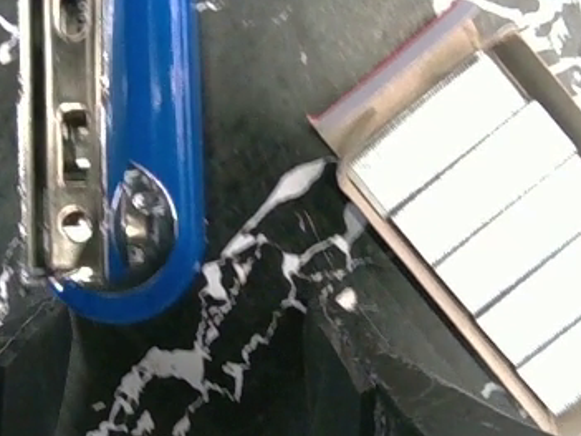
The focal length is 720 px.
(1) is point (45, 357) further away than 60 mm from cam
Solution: yes
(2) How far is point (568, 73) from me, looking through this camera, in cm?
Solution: 14.6 cm
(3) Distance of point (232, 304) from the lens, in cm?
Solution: 15.5 cm
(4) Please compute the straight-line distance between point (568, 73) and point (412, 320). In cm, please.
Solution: 5.7 cm
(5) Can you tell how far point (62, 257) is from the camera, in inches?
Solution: 5.1 in
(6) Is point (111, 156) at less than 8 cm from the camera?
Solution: no
